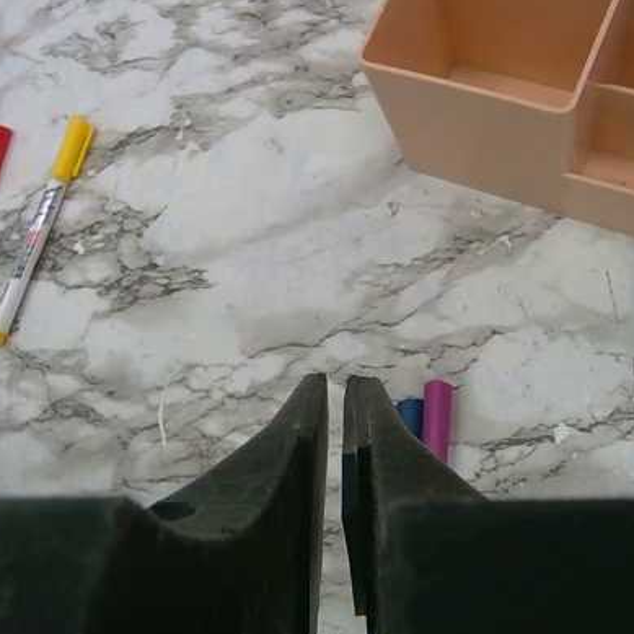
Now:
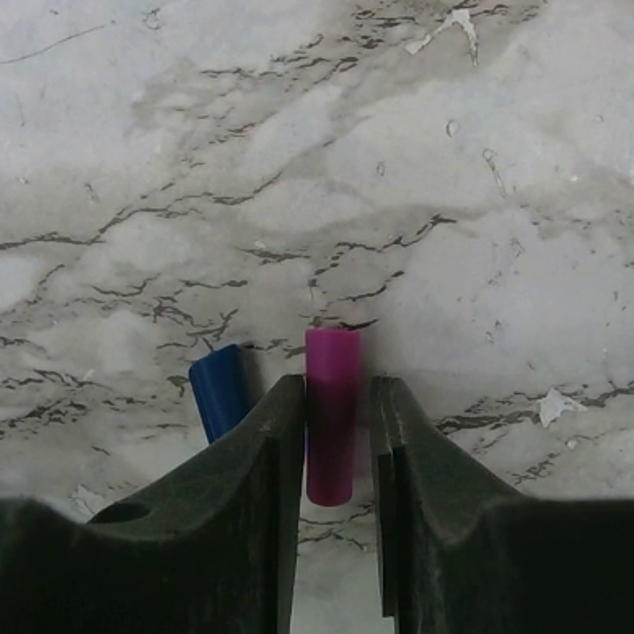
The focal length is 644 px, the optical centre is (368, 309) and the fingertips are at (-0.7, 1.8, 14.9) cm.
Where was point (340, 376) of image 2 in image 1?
[440, 414]
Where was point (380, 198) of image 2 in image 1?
[465, 322]
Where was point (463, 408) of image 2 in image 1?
[511, 433]
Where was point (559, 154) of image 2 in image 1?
[555, 299]
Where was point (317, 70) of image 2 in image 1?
[434, 263]
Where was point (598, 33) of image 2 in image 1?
[571, 244]
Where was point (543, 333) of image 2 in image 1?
[553, 390]
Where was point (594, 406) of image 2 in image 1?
[585, 432]
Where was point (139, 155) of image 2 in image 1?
[344, 303]
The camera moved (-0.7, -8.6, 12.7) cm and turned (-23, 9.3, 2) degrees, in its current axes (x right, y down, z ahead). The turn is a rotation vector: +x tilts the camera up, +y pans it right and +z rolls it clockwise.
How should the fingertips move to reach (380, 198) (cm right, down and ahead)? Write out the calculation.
In image 1: (465, 322)
Lens distortion: small
Corrected for the turn = (465, 322) rotated by (23, -9.3, -2) degrees = (357, 50)
Shift in y = 50 − 198 = -148 px
Pixels from centre = 50 − 309 = -259 px
Depth = (focal length × move down − pixels from centre × move ahead) ÷ shift = (644 × (-8.6) − (-259) × 12.7) ÷ (-148) = (-5538.4 − (-3289.3)) ÷ (-148) = -2249.1 ÷ (-148) = 15.2 cm
Right of the camera = (x − centre x) × depth ÷ focal length = (380 − 368) × 15.2 ÷ 644 = 0.3 cm
Down from the camera = (y − centre y) × depth ÷ focal length = (198 − 309) × 15.2 ÷ 644 = -2.6 cm
From the fingertips = (right, down, depth) − fingertips = (0.3, -2.6, 15.2) − (-0.7, 1.8, 14.9) = (1.0, -4.4, 0.3) cm
Between the fingers? no
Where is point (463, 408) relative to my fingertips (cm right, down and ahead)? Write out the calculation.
In image 1: (511, 433)
Lens distortion: small
Corrected for the turn = (511, 433) rotated by (23, -9.3, -2) degrees = (403, 167)
Shift in y = 167 − 408 = -241 px
Pixels from centre = 167 − 309 = -142 px
Depth = (focal length × move down − pixels from centre × move ahead) ÷ shift = (644 × (-8.6) − (-142) × 12.7) ÷ (-241) = (-5538.4 − (-1803.4)) ÷ (-241) = -3735 ÷ (-241) = 15.5 cm
Right of the camera = (x − centre x) × depth ÷ focal length = (463 − 368) × 15.5 ÷ 644 = 2.3 cm
Down from the camera = (y − centre y) × depth ÷ focal length = (408 − 309) × 15.5 ÷ 644 = 2.4 cm
From the fingertips = (right, down, depth) − fingertips = (2.3, 2.4, 15.5) − (-0.7, 1.8, 14.9) = (3.0, 0.6, 0.6) cm
Between the fingers? maybe
